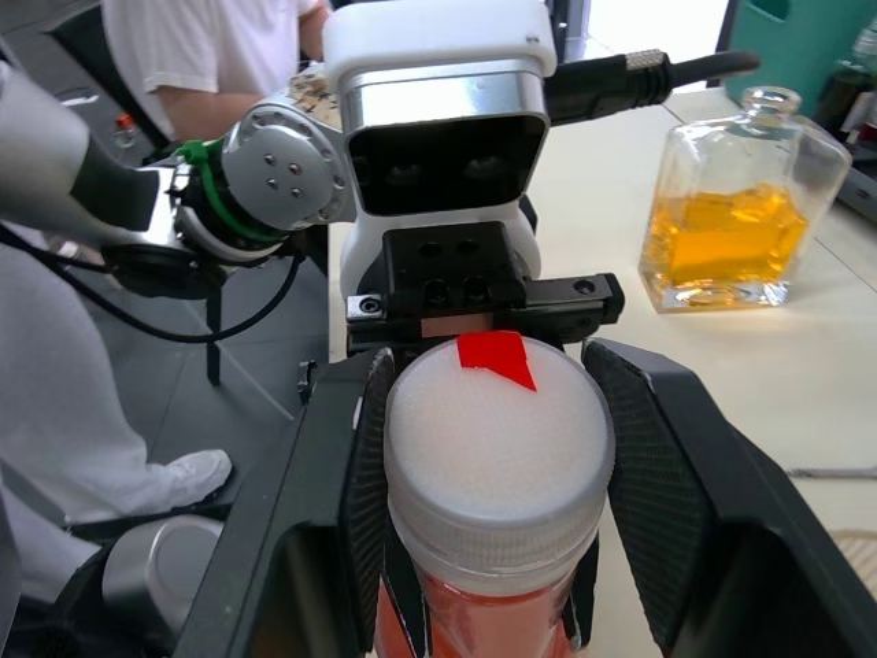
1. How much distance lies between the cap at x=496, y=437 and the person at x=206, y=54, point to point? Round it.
94 centimeters
